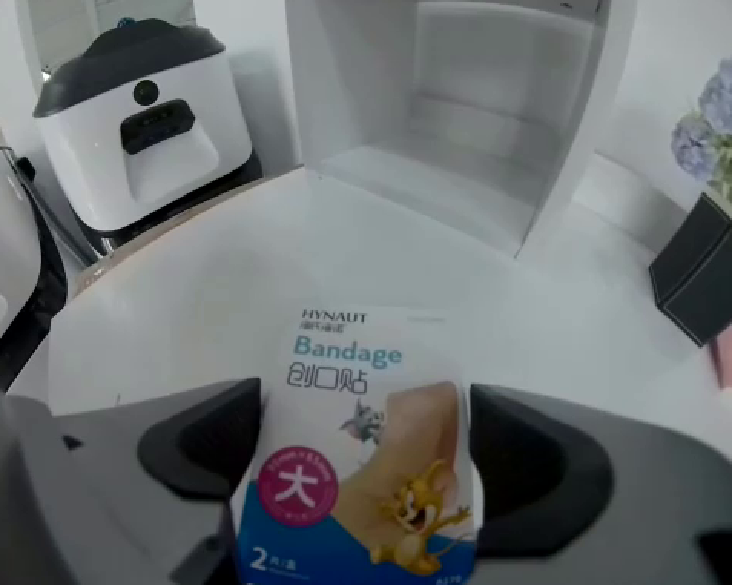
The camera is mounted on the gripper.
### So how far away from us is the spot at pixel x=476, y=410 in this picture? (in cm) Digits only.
7.4

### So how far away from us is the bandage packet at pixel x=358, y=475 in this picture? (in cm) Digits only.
7.9

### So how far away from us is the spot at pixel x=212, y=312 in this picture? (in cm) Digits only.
14.2

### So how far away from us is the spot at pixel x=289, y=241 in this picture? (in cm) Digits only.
18.5

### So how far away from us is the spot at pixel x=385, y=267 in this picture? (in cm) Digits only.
16.7

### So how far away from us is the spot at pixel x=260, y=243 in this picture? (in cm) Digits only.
18.5

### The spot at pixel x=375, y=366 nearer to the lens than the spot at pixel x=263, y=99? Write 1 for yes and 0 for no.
1

